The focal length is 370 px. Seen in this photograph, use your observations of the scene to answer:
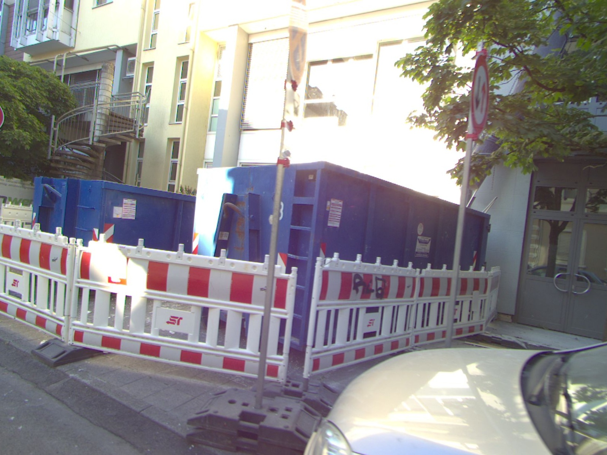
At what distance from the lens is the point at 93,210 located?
5.33m

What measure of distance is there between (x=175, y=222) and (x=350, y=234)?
3.38 meters

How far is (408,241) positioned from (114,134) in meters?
9.82

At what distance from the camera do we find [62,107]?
12.1 meters

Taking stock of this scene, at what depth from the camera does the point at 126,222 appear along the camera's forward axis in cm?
562

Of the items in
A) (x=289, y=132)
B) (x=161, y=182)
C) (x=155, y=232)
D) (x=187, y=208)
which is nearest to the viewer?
(x=289, y=132)

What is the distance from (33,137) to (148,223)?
294 inches

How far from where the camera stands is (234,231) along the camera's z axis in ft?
15.7

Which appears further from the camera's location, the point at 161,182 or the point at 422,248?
the point at 161,182

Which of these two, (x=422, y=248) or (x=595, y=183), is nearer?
(x=422, y=248)

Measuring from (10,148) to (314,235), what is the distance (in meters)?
11.0

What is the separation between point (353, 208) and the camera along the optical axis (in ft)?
14.2

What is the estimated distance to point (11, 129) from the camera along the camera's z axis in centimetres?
1023

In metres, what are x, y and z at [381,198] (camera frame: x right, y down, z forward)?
(0.99, -0.36, 4.76)

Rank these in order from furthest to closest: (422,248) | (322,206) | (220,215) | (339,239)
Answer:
1. (422,248)
2. (220,215)
3. (339,239)
4. (322,206)

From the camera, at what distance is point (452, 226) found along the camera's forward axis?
636 centimetres

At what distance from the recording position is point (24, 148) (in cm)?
1036

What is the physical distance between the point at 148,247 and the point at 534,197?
25.7 feet

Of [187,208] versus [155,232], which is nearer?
[155,232]

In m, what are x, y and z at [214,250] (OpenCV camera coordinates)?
(-1.12, 0.27, 4.72)

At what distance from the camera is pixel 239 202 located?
15.4ft

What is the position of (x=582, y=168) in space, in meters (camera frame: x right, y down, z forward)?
(5.74, -1.16, 7.79)

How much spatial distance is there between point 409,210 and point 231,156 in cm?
882
